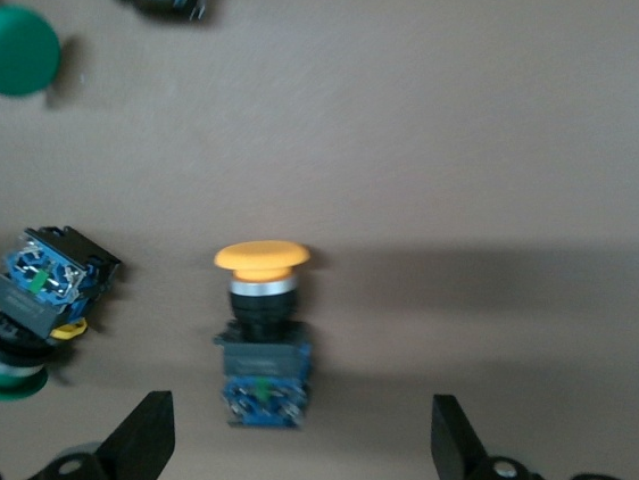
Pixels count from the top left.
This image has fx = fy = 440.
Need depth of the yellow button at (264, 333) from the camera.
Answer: 19.1 cm
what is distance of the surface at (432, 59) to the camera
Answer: 19.4 cm
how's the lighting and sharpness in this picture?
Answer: it's a bit dim and soft, with blurry shadows across the surface.
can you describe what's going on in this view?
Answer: a few push-button switches are lying on a plain greyish surface, some of them cut off by the edge of the view. one near the middle has a yellow-orange mushroom cap, and there's green on the ones at the left. two black gripper fingers poke in from the bottom.
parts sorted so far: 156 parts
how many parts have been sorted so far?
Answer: 156 parts
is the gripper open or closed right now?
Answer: open
